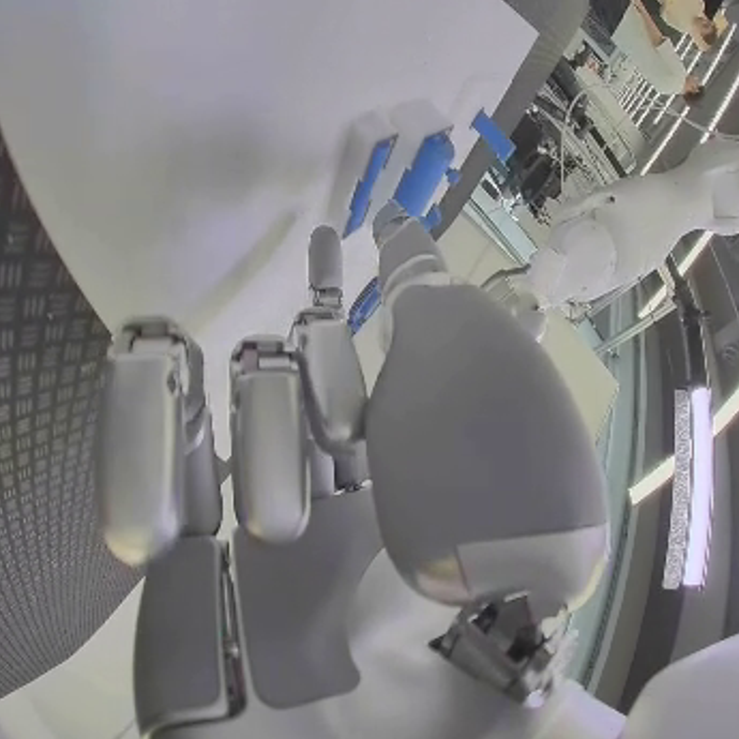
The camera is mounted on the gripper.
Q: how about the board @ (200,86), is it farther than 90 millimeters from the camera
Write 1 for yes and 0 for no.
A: 0
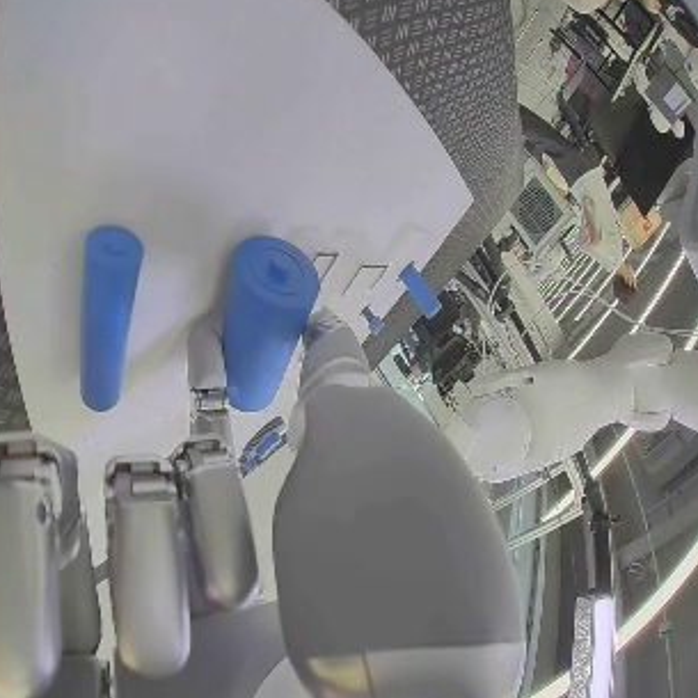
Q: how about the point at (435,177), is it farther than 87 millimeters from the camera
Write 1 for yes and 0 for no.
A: 1
